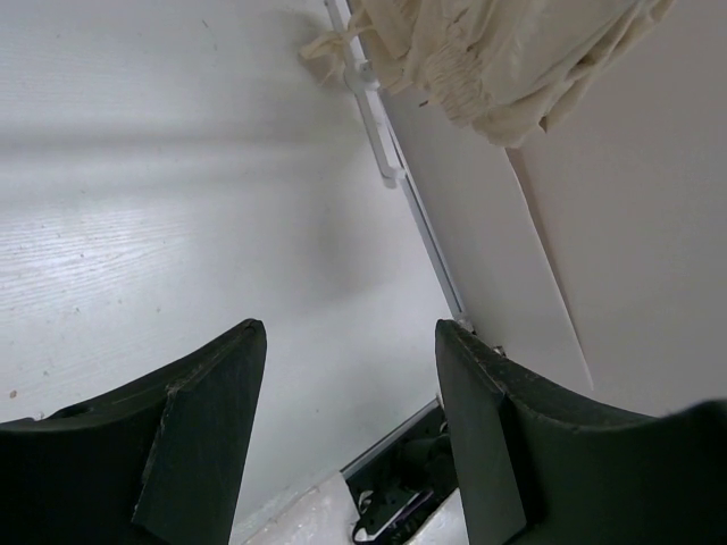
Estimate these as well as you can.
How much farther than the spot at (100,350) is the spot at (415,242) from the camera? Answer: Roughly 34.1 cm.
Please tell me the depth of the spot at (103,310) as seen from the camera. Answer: Roughly 40.0 cm.
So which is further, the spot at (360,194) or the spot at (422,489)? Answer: The spot at (360,194).
